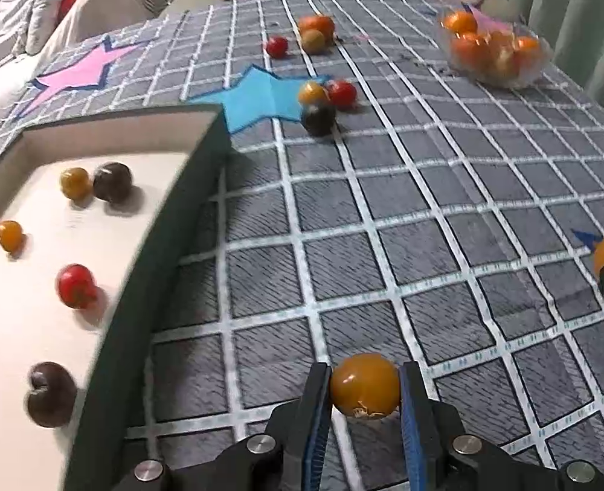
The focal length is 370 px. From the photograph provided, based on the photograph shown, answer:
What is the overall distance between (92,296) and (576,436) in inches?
9.41

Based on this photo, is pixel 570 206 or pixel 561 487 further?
pixel 570 206

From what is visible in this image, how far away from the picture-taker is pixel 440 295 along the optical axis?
0.544 ft

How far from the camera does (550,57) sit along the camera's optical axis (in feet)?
0.931

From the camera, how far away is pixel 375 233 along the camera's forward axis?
0.192 metres

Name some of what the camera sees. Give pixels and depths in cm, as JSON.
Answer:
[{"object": "blue star", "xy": [259, 98], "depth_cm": 29.2}, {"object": "small orange tomato", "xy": [365, 385], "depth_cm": 10.5}, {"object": "dark tray", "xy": [162, 251], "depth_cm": 17.2}]

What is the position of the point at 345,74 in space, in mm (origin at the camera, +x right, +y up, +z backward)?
(35, 157, -315)

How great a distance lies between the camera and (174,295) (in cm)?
17.5

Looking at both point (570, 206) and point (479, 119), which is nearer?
point (570, 206)

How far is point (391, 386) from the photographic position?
10.5 cm

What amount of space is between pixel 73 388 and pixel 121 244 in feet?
0.286

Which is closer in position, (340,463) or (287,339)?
(340,463)

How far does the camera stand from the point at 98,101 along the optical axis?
332 millimetres

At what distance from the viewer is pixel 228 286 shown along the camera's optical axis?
0.580 feet

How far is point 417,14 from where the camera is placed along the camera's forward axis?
1.522ft

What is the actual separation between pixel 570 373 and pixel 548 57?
320 millimetres

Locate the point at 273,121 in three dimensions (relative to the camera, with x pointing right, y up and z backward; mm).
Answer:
(-23, 92, -267)

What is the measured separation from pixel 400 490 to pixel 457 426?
5.8 cm
